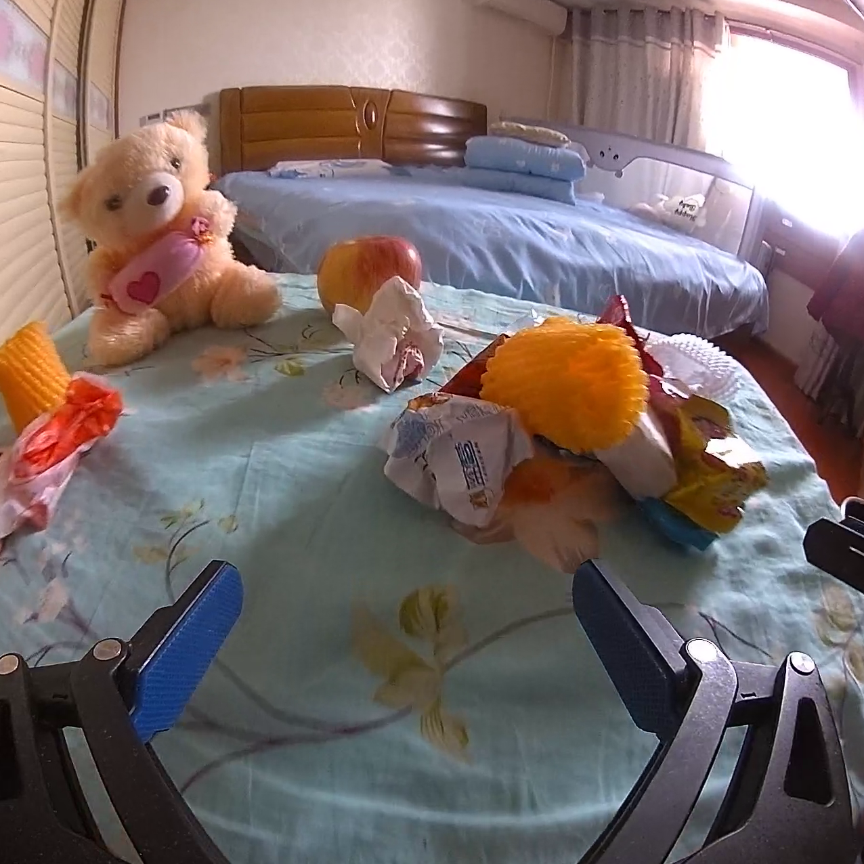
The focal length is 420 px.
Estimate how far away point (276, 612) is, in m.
0.151
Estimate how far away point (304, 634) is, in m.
0.146
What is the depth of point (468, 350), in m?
0.330
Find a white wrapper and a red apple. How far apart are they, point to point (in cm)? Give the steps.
White wrapper: at (451, 450), depth: about 18.1 cm
Red apple: at (354, 267), depth: about 31.3 cm
Gap across the image: about 15.7 cm
Depth gap = 31.3 - 18.1 = 13.2 cm
Total distance = sqrt(gap across the image^2 + depth gap^2) = sqrt(15.7^2 + 13.2^2) = 20.5 cm
